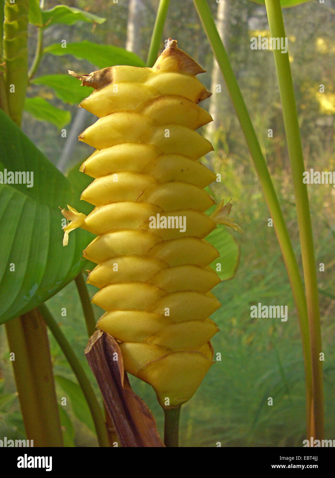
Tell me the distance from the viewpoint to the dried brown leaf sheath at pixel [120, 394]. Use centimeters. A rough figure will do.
The camera is 28 centimeters from the dried brown leaf sheath at pixel [120, 394].

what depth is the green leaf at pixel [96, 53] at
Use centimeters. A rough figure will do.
The depth is 57 centimeters.

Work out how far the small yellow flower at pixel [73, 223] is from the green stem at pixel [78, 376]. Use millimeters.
I get 165 millimeters.

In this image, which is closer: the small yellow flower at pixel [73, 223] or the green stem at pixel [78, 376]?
The nearer one is the small yellow flower.

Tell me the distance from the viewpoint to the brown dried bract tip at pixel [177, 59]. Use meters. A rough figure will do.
That's 0.28 meters.

